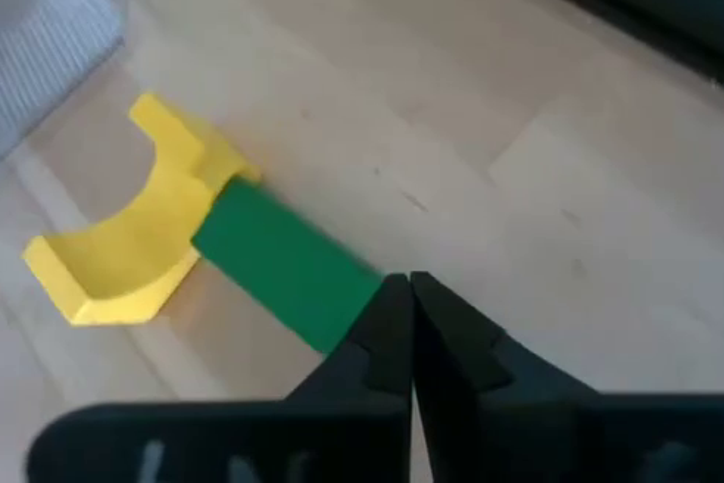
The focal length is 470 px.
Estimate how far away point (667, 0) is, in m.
0.11
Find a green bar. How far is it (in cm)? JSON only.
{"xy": [284, 265], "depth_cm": 12.4}
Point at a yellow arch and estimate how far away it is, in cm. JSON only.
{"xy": [136, 240], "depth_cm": 13.0}
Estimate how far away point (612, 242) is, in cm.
10.9
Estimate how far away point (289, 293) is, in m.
0.12
